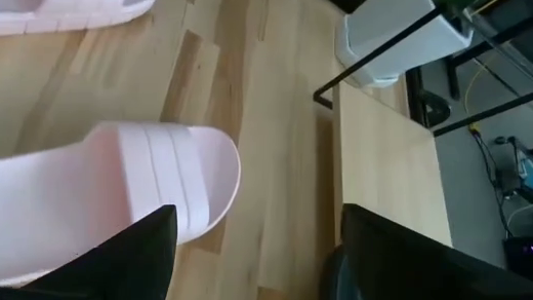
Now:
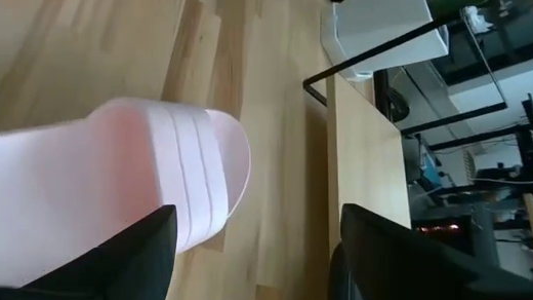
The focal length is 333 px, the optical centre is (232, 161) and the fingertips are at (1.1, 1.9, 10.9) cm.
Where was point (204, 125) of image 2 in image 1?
[183, 142]
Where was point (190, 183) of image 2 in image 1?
[164, 193]
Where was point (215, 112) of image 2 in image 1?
[204, 129]
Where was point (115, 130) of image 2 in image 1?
[103, 151]
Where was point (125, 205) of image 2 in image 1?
[113, 214]
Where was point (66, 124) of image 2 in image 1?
[63, 147]
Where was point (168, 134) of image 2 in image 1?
[141, 151]
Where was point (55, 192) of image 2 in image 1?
[57, 202]
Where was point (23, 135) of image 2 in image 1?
[30, 157]
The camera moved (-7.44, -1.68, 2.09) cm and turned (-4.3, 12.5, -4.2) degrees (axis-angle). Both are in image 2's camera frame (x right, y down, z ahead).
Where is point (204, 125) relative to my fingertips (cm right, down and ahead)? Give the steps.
In image 1: (183, 142)
Lens distortion: small
With the camera's turn undone = (183, 142) rotated by (4.3, -12.5, 4.2) degrees = (107, 108)
Parallax in x = 107 − 204 = -97 px
Pixels from centre = 107 − 232 = -125 px
Depth = (focal length × move right − pixels from centre × move ahead) ÷ parallax = (333 × (-7.44) − (-125) × 2.09) ÷ (-97) = (-2477.52 − (-261.25)) ÷ (-97) = -2216.27 ÷ (-97) = 22.8 cm
Right of the camera = (x − centre x) × depth ÷ focal length = (204 − 232) × 22.8 ÷ 333 = -1.9 cm
Down from the camera = (y − centre y) × depth ÷ focal length = (125 − 161) × 22.8 ÷ 333 = -2.5 cm
Offset = (right, down, depth) − fingertips = (-1.9, -2.5, 22.8) − (1.1, 1.9, 10.9) = (-3.0, -4.4, 11.9) cm
Would closing now pinch that exact spot? no
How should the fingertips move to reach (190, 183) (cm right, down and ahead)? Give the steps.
In image 1: (164, 193)
Lens distortion: small
With the camera's turn undone = (164, 193) rotated by (4.3, -12.5, 4.2) degrees = (82, 161)
Parallax in x = 82 − 190 = -108 px
Pixels from centre = 82 − 232 = -150 px
Depth = (focal length × move right − pixels from centre × move ahead) ÷ parallax = (333 × (-7.44) − (-150) × 2.09) ÷ (-108) = (-2477.52 − (-313.5)) ÷ (-108) = -2164.02 ÷ (-108) = 20.0 cm
Right of the camera = (x − centre x) × depth ÷ focal length = (190 − 232) × 20.0 ÷ 333 = -2.5 cm
Down from the camera = (y − centre y) × depth ÷ focal length = (183 − 161) × 20.0 ÷ 333 = 1.3 cm
Offset = (right, down, depth) − fingertips = (-2.5, 1.3, 20.0) − (1.1, 1.9, 10.9) = (-3.6, -0.6, 9.1) cm
Would closing now pinch that exact spot? no
